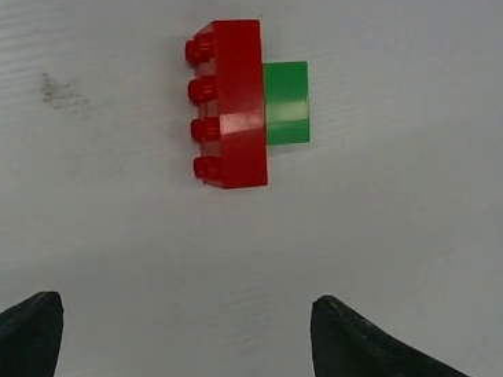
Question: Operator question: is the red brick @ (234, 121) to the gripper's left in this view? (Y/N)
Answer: N

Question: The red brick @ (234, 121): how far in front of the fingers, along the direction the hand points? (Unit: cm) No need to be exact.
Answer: 8 centimeters from the fingertips.

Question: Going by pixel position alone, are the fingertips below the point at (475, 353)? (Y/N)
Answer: N.

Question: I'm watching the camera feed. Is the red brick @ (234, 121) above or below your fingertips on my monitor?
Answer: In the shot, the red brick @ (234, 121) is above the fingertips.

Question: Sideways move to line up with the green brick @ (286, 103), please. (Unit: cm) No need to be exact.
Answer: My estimate is 4 centimeters right.

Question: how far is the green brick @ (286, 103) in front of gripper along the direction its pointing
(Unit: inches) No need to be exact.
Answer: Estimated 4 inches.

